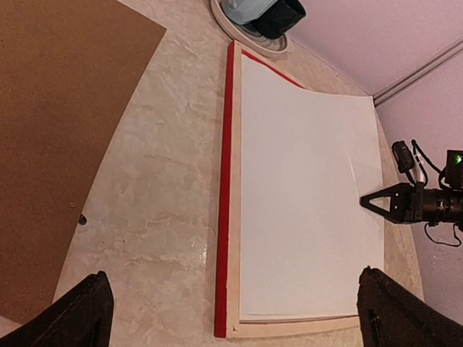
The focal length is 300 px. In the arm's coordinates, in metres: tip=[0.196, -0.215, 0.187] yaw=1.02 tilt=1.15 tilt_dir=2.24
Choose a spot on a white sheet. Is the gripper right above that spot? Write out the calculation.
White sheet: at (310, 148)
Spot straight below the gripper: (104, 299)
Error right in the picture ≈ 0.299 m
Error up in the picture ≈ 0.254 m
Picture right, in the arm's axes = (cos(yaw), sin(yaw)) = (cos(1.02), sin(1.02)) = (0.523, 0.852)
Picture up, in the arm's axes = (-sin(yaw), cos(yaw)) = (-0.852, 0.523)
Move = error right · picture right + error up · picture up = 0.299 · (0.523, 0.852) + 0.254 · (-0.852, 0.523) = (-0.060, 0.388) m
Target = tip + move = (0.196, -0.215) + (-0.060, 0.388) = (0.136, 0.173) m
Distance to move = √((-0.060)² + 0.388²) = 0.393 m
Lined up (within 0.02 m)? 0.393 ≥ 0.02, so no
